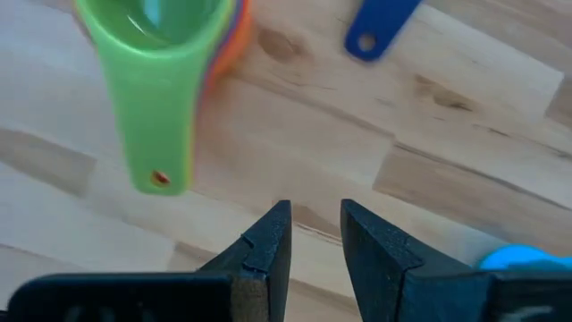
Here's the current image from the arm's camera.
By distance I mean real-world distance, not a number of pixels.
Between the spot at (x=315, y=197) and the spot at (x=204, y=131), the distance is 9 cm.
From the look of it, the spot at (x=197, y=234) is 21 cm from the camera.
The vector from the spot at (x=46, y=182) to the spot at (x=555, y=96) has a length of 38 cm.
